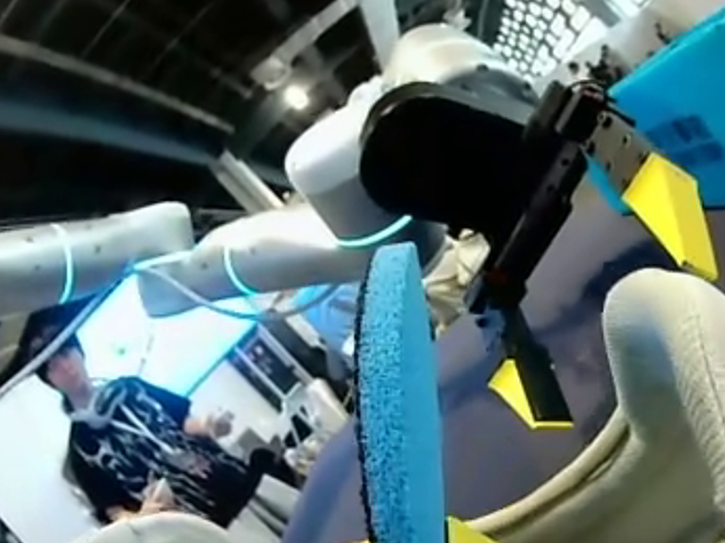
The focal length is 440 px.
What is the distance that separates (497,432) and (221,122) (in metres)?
6.370

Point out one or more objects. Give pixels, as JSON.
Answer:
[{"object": "blue insole", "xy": [405, 428]}]

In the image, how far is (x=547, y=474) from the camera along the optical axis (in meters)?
0.227

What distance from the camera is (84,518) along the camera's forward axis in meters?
2.234

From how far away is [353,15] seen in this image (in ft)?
18.003

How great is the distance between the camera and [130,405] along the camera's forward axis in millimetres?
1463

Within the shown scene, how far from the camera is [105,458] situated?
1.290 m

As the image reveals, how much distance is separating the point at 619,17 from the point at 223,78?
554.8 centimetres

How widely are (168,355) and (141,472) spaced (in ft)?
2.387

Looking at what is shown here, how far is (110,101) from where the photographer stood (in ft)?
13.784

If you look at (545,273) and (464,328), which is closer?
(545,273)

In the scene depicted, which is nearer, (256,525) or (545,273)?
(545,273)

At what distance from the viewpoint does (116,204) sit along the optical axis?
5095 mm

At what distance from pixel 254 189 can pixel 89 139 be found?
2700mm

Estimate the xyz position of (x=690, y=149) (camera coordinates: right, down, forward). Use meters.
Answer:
(0.268, -0.120, 0.291)

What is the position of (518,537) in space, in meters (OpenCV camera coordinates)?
(0.040, 0.070, 0.096)

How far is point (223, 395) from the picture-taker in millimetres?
3562
